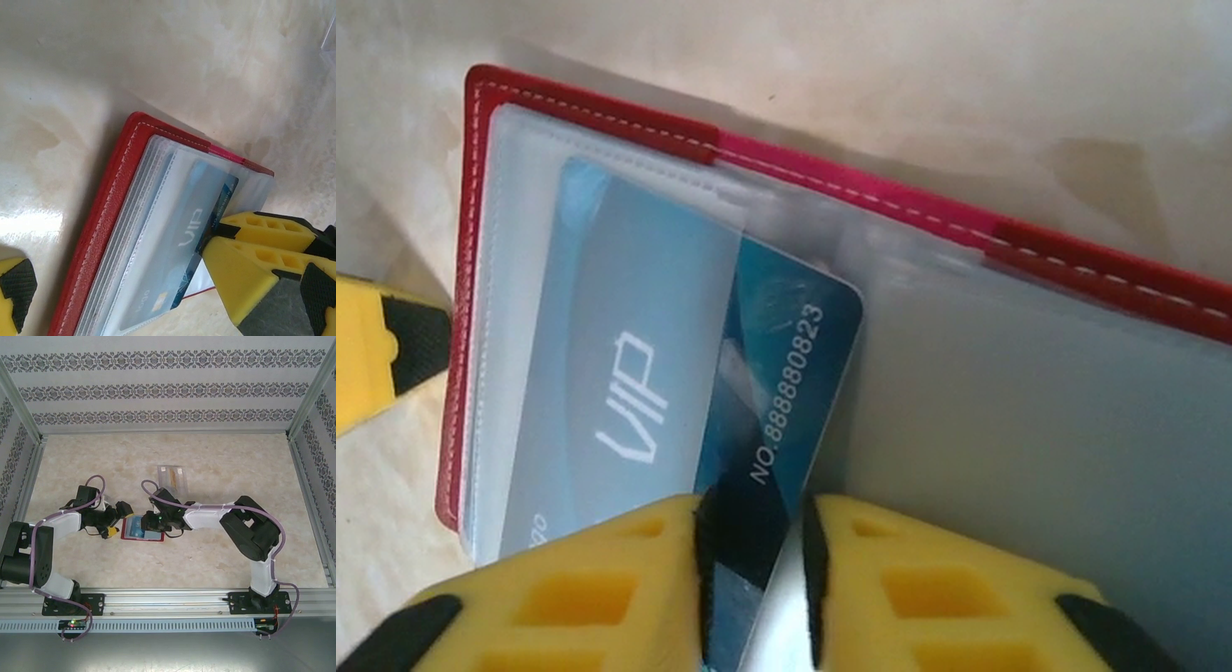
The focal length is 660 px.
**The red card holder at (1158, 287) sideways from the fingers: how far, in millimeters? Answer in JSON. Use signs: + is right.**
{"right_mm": 41}

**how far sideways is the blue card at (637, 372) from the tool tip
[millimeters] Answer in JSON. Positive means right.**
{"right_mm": -19}

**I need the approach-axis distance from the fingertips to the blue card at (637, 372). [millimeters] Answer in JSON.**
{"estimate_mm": 18}

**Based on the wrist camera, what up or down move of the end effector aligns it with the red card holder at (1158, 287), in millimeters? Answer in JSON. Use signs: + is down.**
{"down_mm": -42}

